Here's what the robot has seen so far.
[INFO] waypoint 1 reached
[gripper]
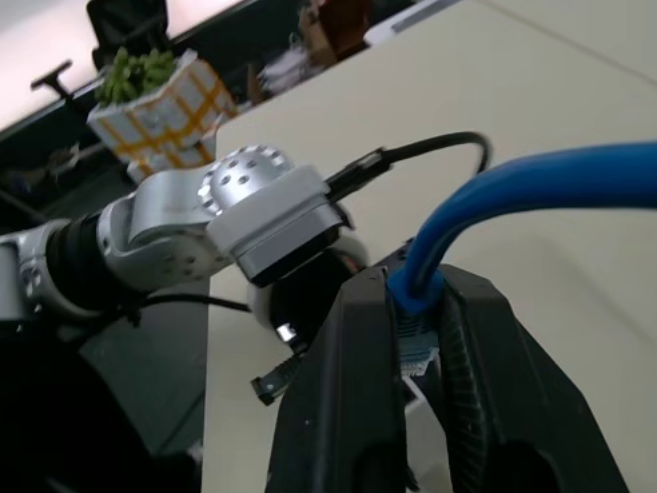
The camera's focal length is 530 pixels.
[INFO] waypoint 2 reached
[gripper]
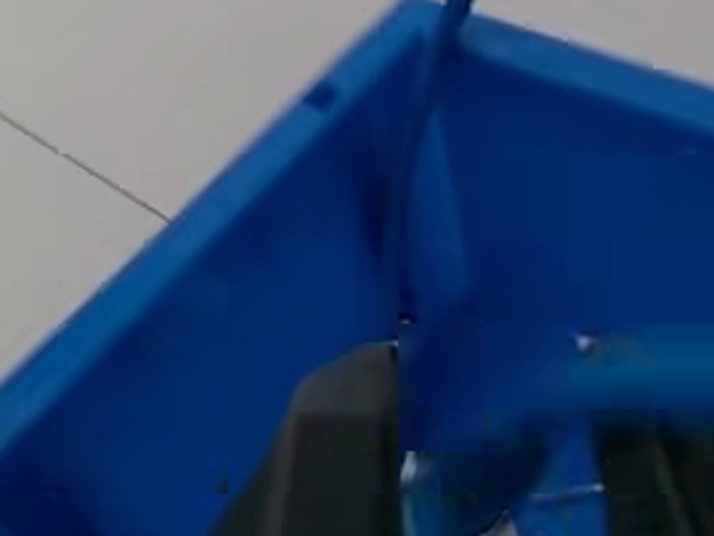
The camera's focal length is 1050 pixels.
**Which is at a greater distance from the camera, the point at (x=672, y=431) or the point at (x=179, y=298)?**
point at (x=179, y=298)

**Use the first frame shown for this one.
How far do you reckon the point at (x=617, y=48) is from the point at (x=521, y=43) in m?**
0.104

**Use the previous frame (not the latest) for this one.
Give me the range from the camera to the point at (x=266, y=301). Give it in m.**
0.242

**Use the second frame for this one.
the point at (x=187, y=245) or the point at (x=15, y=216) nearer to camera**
point at (x=187, y=245)

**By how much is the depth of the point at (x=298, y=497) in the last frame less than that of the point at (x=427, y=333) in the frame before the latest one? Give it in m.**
0.022

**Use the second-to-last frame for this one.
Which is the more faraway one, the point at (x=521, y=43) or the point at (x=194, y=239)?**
point at (x=521, y=43)

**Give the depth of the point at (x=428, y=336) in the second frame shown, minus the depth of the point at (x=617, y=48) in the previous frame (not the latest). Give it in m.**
-0.188

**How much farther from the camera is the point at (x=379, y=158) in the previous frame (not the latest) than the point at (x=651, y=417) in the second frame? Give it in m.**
0.198

